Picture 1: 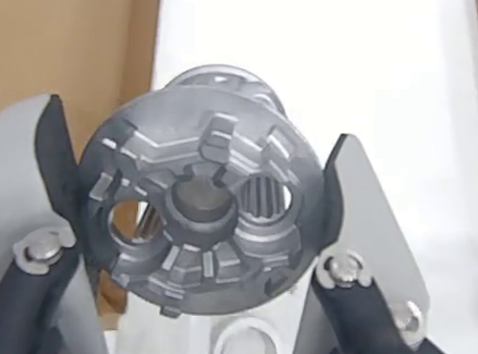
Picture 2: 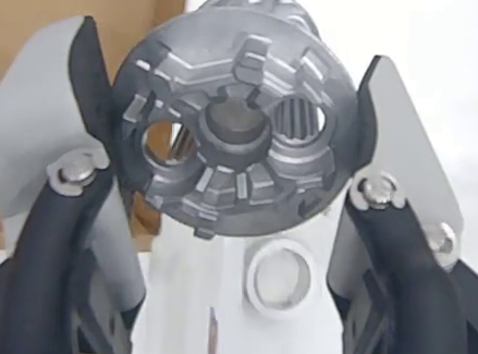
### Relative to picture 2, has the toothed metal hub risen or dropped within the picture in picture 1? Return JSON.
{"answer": "dropped"}

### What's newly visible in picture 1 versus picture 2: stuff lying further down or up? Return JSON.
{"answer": "up"}

